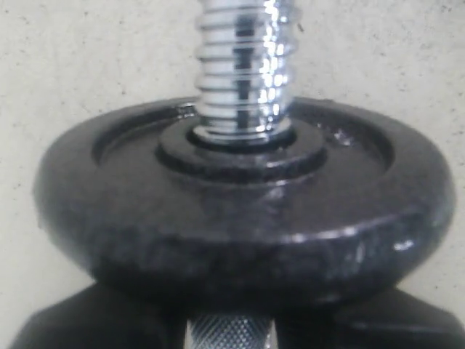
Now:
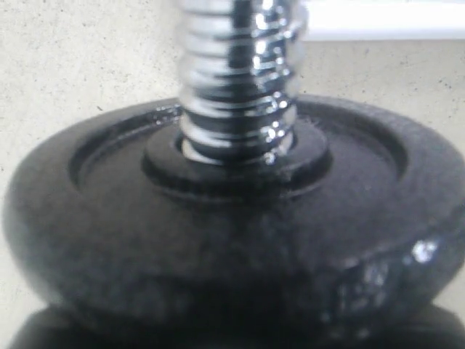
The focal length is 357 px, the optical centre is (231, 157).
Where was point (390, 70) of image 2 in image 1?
out of view
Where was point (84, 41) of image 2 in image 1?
out of view
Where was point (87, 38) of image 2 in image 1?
out of view
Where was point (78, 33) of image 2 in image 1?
out of view
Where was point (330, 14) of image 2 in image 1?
out of view
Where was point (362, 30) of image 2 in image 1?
out of view
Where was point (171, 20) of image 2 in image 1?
out of view
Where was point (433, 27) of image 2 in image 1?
out of view
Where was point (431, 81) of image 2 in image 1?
out of view
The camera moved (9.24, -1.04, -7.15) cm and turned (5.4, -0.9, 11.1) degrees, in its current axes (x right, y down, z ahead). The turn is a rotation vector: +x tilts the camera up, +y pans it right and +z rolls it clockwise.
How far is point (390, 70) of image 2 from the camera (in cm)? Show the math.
Same point in image 1: out of view, so can't triangulate
Depth by eye ≈ 18.9 cm
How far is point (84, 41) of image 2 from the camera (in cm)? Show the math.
Same point in image 1: out of view, so can't triangulate
Depth by eye ≈ 19.6 cm
